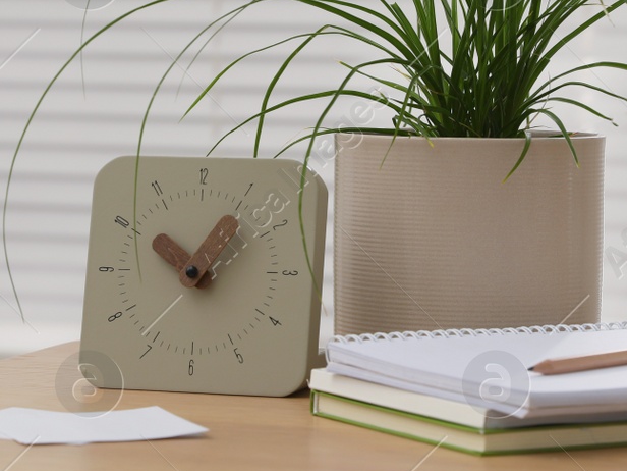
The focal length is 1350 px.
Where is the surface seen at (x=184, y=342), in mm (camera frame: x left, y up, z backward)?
(98, -81, -1032)

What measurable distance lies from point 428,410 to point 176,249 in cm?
28

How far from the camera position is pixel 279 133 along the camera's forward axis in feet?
6.75

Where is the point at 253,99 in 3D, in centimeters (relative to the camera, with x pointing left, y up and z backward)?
(9, 21, -207)

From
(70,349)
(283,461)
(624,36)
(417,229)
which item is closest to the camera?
(283,461)

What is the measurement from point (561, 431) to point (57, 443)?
12.1 inches

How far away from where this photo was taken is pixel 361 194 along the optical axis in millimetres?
1039

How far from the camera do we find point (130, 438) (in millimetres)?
845

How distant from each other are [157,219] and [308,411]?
0.67 feet

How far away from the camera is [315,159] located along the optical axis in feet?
6.69

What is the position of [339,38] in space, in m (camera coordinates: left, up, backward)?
(-0.04, 0.29, -2.00)

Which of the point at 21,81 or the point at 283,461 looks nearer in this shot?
the point at 283,461

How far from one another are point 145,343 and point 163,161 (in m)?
0.14

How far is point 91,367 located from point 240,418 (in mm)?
165

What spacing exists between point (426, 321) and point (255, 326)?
0.43ft

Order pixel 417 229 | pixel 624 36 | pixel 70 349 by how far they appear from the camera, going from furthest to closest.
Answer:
pixel 624 36, pixel 70 349, pixel 417 229

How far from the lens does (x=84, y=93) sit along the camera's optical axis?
214 cm

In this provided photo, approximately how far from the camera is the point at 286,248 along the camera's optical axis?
1038 millimetres

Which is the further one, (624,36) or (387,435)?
(624,36)

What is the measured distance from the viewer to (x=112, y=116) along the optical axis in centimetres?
213

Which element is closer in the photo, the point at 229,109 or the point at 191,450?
the point at 191,450

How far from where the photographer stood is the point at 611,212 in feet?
6.52

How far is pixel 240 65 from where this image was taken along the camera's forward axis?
2.07 meters
